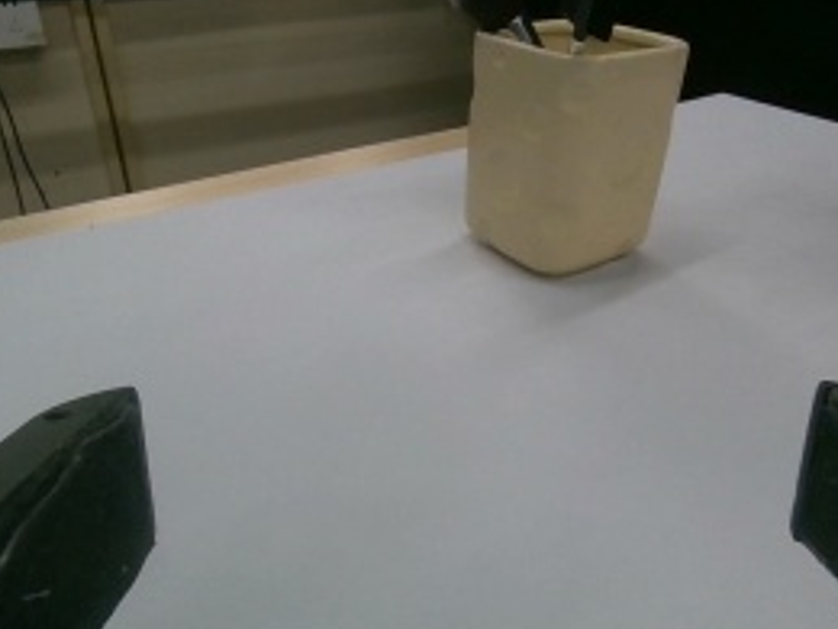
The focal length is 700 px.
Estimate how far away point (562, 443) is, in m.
0.26
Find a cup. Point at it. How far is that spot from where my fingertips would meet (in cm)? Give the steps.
Where the fingertips would meet: at (463, 414), depth ≈ 11.4 cm
Cup: at (575, 137), depth ≈ 31.5 cm
Forward = object depth - fingertip depth = 31.5 - 11.4 = 20.1 cm
Right of the fingertips ≈ 6.7 cm
Down from the fingertips ≈ -11.2 cm
Distance = √(forward² + right² + down²) = √(20.1² + 6.7² + (-11.2)²) = 24.0 cm
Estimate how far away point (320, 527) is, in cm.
22.4
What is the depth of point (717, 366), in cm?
30.1
